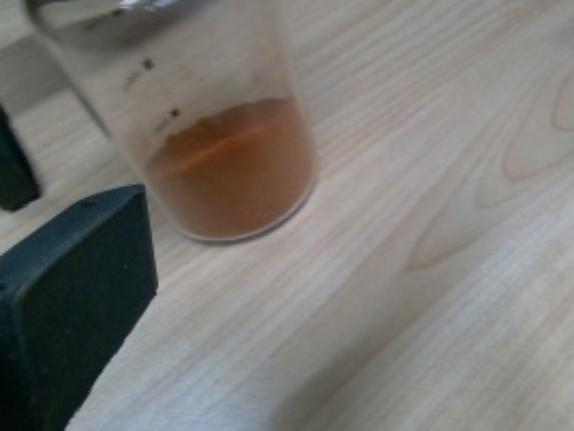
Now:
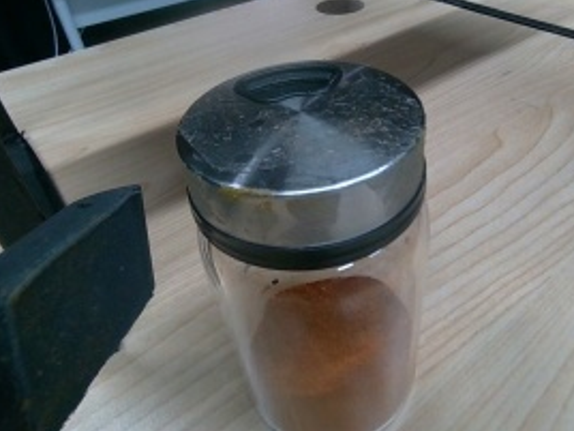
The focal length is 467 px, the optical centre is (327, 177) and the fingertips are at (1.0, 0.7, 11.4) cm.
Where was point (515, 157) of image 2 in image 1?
out of view
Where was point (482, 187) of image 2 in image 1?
[406, 10]
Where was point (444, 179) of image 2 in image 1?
[367, 8]
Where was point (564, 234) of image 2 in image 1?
[484, 38]
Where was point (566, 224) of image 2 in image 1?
[487, 29]
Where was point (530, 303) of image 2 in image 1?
[441, 101]
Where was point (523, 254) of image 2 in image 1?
[440, 61]
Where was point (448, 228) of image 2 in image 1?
[367, 50]
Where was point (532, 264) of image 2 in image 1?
[448, 68]
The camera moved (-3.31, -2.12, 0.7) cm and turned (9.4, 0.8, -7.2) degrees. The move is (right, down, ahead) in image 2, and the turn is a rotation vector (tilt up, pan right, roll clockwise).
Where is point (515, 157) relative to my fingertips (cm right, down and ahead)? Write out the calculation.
Match in image 1: out of view, so can't triangulate
Depth by eye ≈ 33.1 cm
Right of the camera = (x - centre x) * depth / focal length = (515 - 327) * 33.1 / 467 = 13.3 cm
Down from the camera = (y - centre y) * depth / focal length = (157 - 177) * 33.1 / 467 = -1.4 cm
Offset = (right, down, depth) - fingertips = (13.3, -1.4, 33.1) - (1.0, 0.7, 11.4) = (12.3, -2.1, 21.7) cm
If I closed now, would that point be between the fingertips? no
